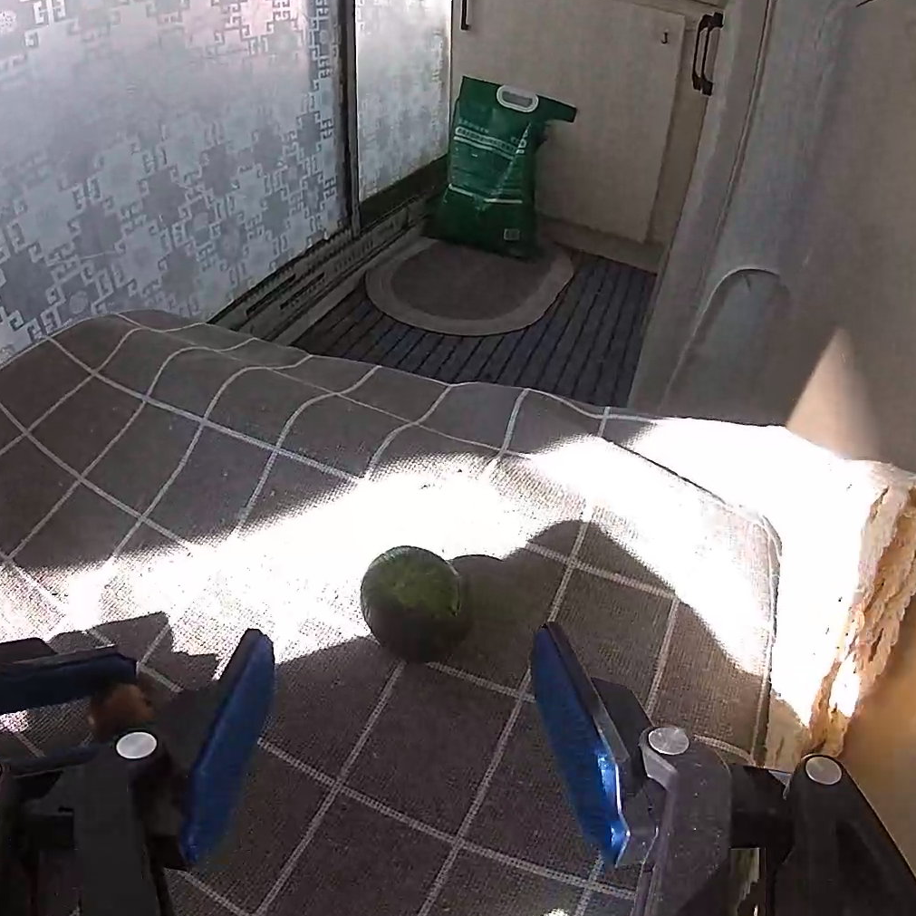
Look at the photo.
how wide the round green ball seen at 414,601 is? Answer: 2.6 cm, roughly.
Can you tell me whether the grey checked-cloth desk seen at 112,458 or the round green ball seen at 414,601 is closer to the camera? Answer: The round green ball is closer.
